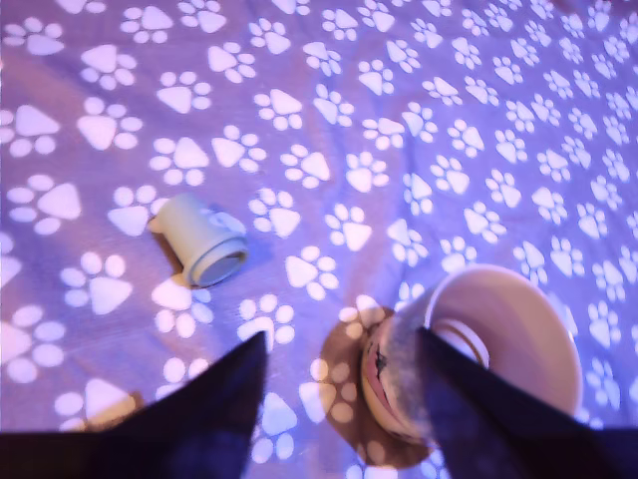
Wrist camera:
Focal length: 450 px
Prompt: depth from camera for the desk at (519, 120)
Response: 39.0 cm.

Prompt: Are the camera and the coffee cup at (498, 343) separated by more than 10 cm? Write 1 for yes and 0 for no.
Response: 1

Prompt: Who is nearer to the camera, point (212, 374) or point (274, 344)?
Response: Point (212, 374).

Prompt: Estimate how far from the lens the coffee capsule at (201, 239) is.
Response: 22.1 cm.

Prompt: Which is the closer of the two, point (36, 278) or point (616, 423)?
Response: Point (36, 278).

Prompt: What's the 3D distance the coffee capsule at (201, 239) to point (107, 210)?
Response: 5.8 cm.

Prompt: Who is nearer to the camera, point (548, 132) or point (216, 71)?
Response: Point (216, 71).

